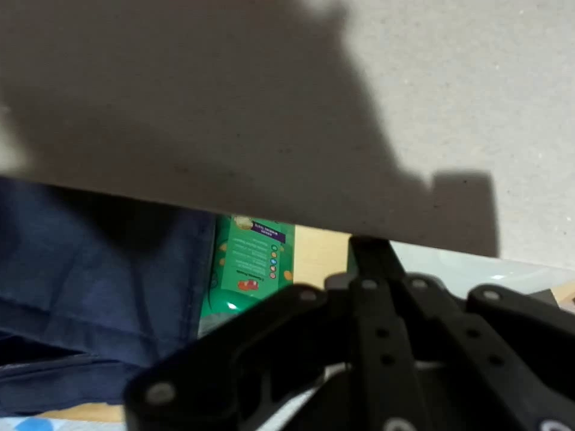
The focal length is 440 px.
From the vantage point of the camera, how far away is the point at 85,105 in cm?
14.9

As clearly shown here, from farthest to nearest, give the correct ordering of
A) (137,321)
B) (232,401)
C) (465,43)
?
(137,321) → (465,43) → (232,401)

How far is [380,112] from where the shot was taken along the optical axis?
0.165m

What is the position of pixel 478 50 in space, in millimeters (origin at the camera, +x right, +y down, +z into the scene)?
(74, -64, 171)

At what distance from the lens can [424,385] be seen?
3.55 inches

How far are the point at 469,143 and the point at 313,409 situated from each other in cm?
12.5

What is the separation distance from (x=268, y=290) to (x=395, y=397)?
281 millimetres

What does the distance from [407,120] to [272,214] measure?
6.3 centimetres

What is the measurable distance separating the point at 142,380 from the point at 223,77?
106mm

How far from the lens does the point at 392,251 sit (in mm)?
154

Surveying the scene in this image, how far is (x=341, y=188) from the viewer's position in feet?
0.531

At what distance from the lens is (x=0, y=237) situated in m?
0.198

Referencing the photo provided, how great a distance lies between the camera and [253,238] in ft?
1.218

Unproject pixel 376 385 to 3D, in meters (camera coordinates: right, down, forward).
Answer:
(0.016, 0.031, 0.079)

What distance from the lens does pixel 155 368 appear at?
0.304 ft

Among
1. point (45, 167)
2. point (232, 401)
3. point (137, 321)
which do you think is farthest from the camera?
point (137, 321)

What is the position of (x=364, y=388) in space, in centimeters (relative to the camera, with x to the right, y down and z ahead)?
(1.4, 3.1, 7.8)

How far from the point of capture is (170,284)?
0.265 m

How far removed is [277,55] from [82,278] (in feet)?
0.516

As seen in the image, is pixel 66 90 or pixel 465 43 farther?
pixel 465 43

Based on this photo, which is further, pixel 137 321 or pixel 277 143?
pixel 137 321

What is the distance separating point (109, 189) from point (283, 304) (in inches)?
2.98

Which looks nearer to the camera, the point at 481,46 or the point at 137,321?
the point at 481,46
